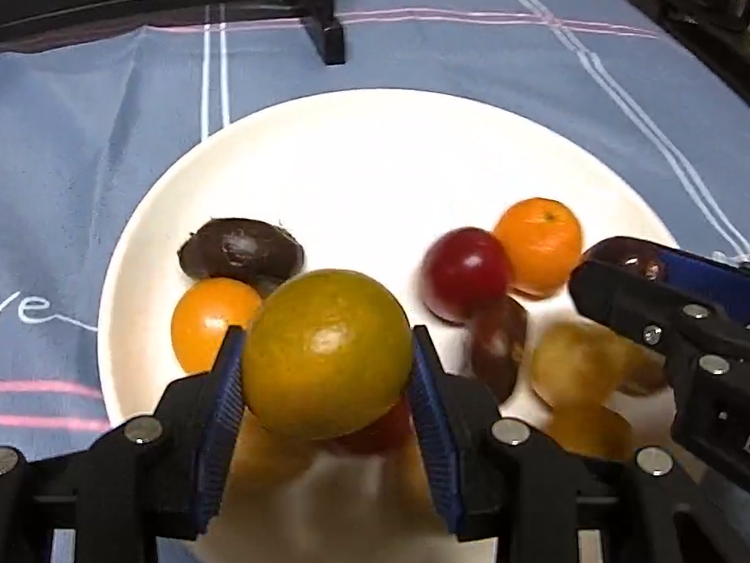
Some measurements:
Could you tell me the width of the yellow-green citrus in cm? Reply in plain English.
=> The breadth of the yellow-green citrus is about 3.6 cm.
